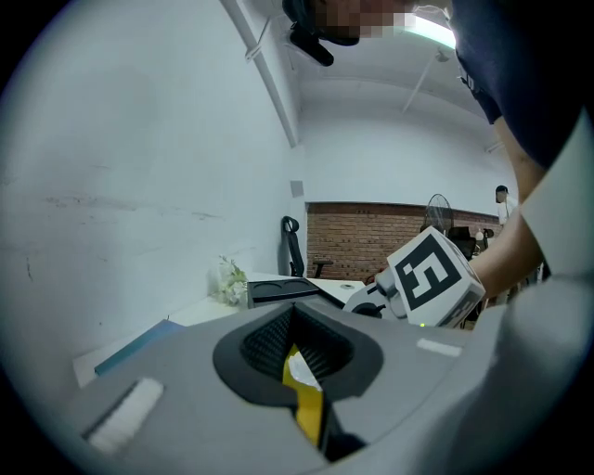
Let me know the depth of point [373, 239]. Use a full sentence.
From where the picture was taken, point [373, 239] is about 1.86 m away.
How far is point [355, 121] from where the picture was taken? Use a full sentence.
From the lens, point [355, 121] is about 1.69 m away.
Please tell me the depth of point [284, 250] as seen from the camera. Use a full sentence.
The distance from the camera to point [284, 250] comes out to 1.52 m.
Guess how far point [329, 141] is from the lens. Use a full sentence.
Point [329, 141] is at a depth of 1.77 m.
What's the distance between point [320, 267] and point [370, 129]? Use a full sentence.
A straight line from point [320, 267] to point [370, 129] would be 2.17 m long.
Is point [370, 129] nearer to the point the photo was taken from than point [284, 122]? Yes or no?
No.
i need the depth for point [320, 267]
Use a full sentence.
Seen from the camera, point [320, 267] lies at a depth of 1.73 m.
